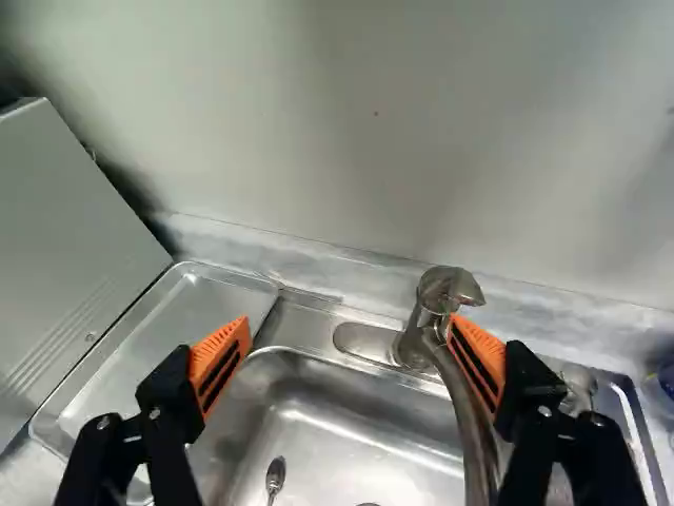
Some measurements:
Please estimate how far the tray near x=170, y=332 lies from the spot at x=410, y=450.

47.3 cm

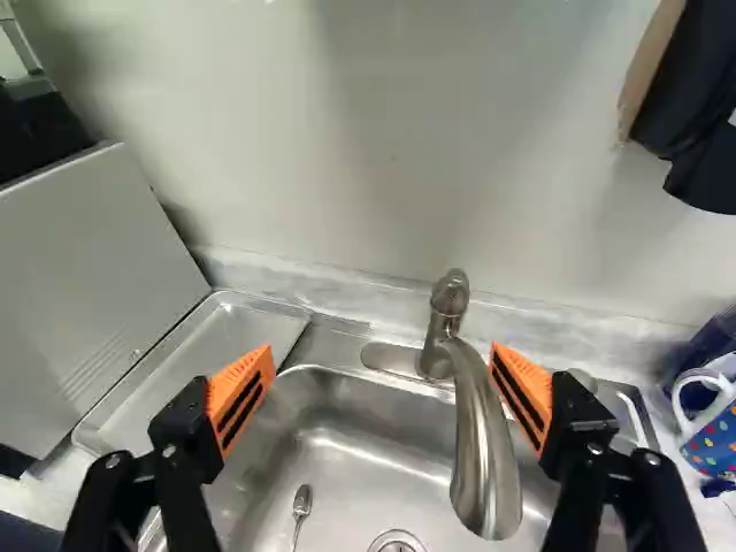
Please estimate how far the metal tray near x=206, y=366 lies from the faucet near x=470, y=426.

45.6 cm

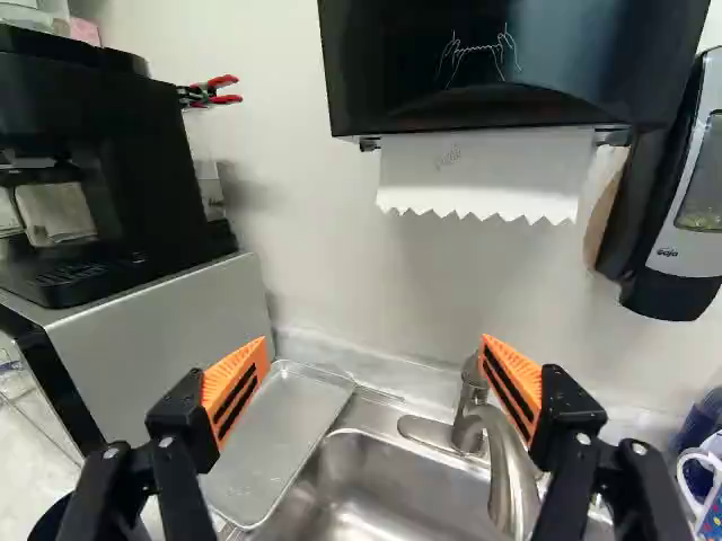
Please estimate how far the metal tray near x=278, y=441 lies from the spot at x=377, y=365.

24.7 cm

